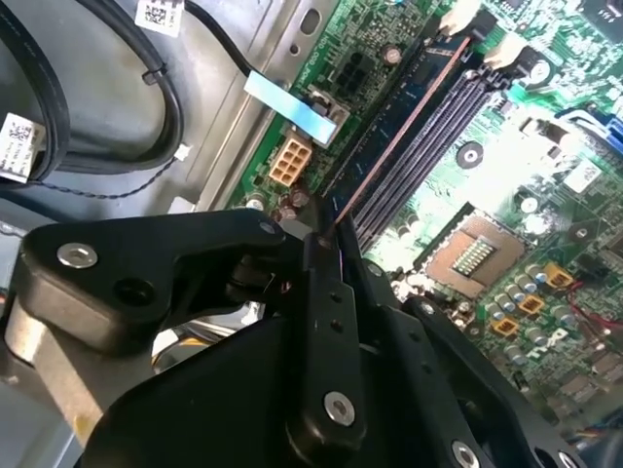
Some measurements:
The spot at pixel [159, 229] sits 8.7 cm from the camera.
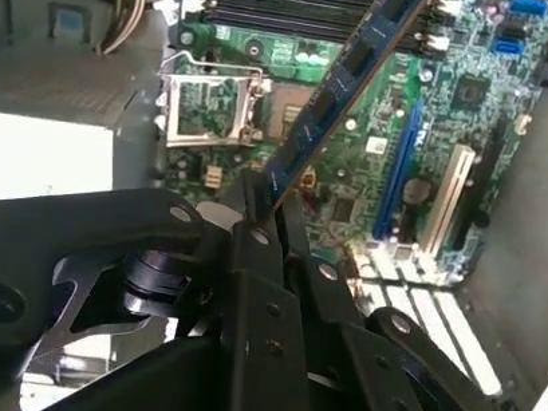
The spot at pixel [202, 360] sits 8.2 cm from the camera.
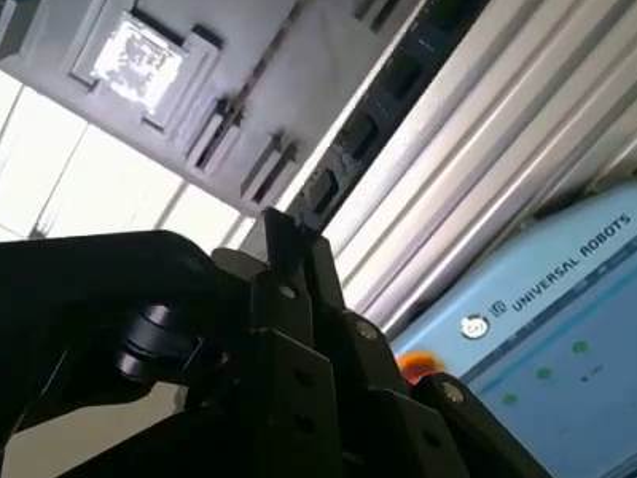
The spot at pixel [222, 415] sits 8.7 cm from the camera.
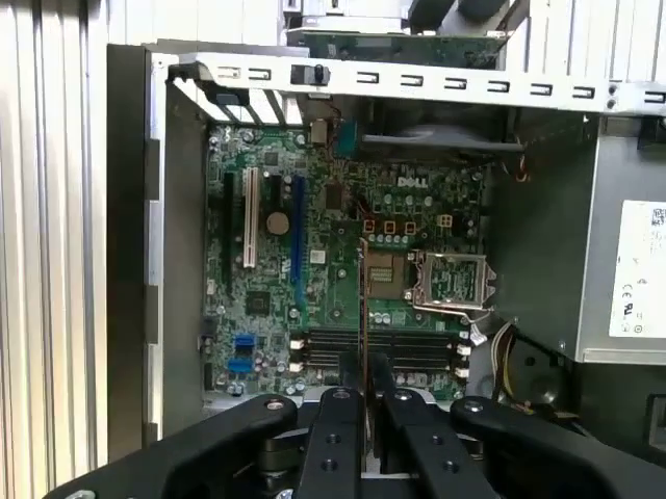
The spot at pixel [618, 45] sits 37.1 cm from the camera.
